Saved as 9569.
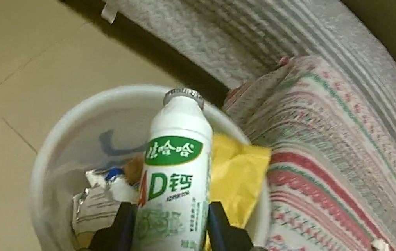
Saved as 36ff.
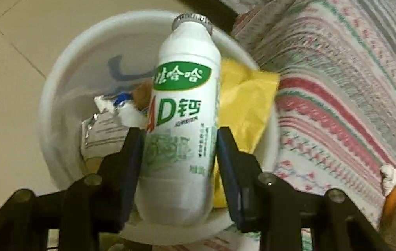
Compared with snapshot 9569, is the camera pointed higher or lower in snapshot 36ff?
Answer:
lower
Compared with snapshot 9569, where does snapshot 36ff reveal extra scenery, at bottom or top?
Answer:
bottom
